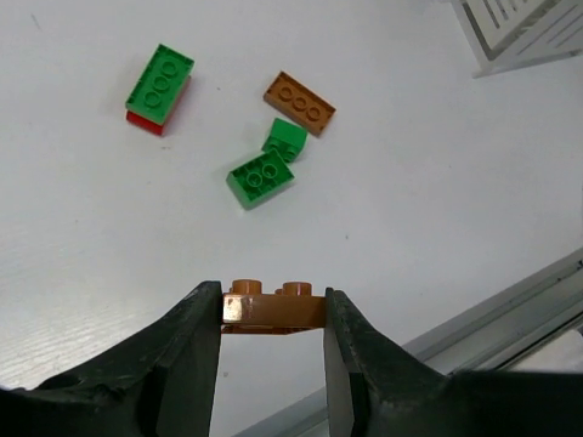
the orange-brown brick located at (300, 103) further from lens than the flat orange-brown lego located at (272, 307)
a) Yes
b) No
a
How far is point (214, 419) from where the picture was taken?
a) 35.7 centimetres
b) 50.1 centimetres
a
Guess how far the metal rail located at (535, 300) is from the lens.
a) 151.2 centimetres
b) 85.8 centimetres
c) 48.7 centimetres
c
